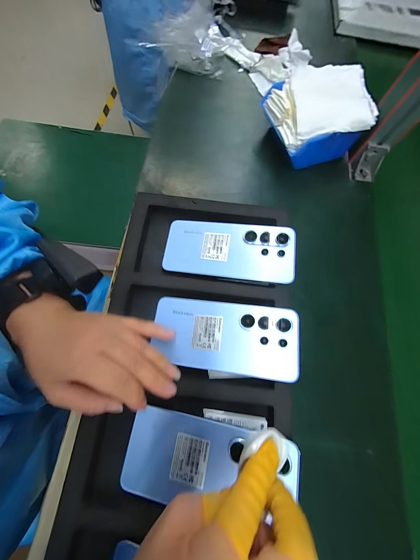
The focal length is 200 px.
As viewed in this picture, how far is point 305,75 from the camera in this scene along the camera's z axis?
11.62 inches

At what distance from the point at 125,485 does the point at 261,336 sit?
202 millimetres

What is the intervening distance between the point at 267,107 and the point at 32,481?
55.6cm

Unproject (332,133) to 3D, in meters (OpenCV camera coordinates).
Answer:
(0.173, -0.206, 0.287)

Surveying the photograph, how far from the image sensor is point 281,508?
0.382 ft

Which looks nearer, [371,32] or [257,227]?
[257,227]

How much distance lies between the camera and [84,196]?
1.797 feet

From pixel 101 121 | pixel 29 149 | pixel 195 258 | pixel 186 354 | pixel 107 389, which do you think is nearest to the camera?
pixel 107 389

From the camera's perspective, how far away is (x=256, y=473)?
0.125 meters

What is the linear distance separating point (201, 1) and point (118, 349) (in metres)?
0.586

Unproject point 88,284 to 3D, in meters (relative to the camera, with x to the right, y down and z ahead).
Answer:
(-0.128, 0.004, 0.216)

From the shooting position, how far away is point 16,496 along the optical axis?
17.6 centimetres

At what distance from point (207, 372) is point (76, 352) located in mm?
143

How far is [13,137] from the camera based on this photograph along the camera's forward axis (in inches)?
24.93

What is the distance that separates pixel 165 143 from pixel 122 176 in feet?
0.777

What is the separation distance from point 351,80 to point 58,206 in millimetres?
679

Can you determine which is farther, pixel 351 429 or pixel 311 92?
pixel 311 92

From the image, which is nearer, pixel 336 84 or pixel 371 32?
pixel 336 84

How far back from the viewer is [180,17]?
0.370 metres

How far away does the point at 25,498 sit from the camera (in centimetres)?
19.1

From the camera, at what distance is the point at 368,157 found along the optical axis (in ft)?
1.113

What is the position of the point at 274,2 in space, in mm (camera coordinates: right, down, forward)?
(149, -638, 464)

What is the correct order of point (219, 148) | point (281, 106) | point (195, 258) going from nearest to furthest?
1. point (195, 258)
2. point (281, 106)
3. point (219, 148)
